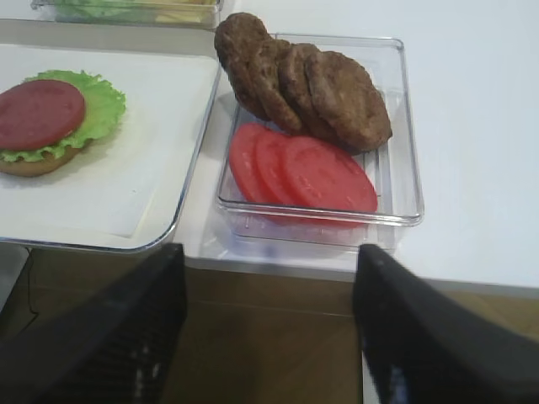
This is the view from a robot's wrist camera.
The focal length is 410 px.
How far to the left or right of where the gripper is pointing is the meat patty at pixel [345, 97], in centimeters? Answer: 6.0 centimeters to the right.
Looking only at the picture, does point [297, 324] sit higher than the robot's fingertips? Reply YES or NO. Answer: NO.
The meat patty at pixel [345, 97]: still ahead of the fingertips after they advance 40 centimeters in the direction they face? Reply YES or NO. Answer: NO.
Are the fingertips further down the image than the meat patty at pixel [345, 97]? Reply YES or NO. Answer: YES.
